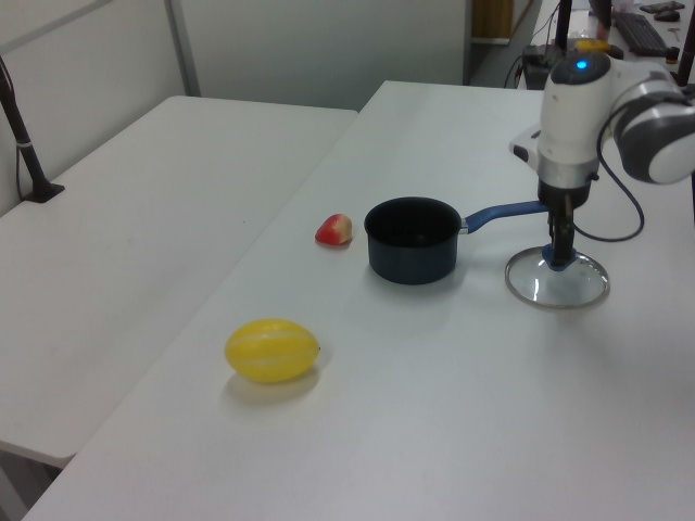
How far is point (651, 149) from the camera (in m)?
0.794
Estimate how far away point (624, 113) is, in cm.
83.8
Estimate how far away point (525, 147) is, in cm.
96.4
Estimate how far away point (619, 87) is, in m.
0.841
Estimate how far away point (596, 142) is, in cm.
89.0
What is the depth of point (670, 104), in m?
0.805
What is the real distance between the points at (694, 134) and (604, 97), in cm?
11.5
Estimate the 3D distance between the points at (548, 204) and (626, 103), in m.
0.193
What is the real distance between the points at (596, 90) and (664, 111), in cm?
8.2
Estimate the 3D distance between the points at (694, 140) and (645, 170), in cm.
6.2
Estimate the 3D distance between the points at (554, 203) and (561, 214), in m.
0.023
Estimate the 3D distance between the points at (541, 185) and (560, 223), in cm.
6.7
